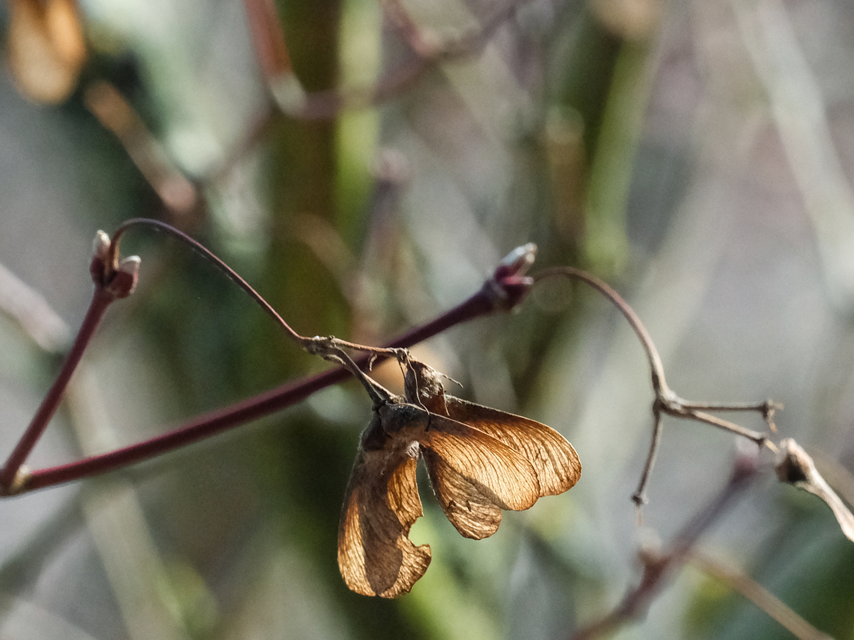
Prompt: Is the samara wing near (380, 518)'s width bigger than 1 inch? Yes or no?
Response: no

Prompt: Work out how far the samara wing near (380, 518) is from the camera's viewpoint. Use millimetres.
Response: about 151 millimetres

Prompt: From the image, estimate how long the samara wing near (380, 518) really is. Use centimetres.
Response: about 2.6 centimetres

